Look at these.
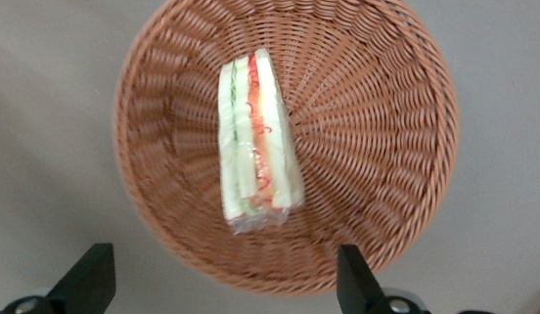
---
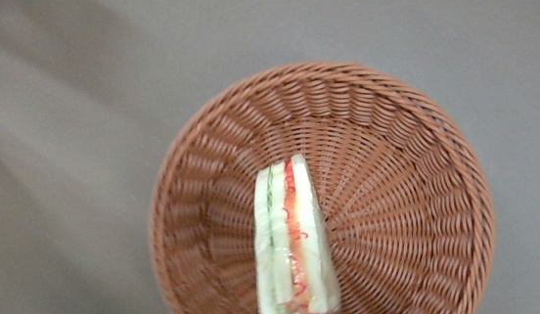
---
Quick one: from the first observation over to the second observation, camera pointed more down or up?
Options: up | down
up
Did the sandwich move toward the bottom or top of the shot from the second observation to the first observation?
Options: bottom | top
top
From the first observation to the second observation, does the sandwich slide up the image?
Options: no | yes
no
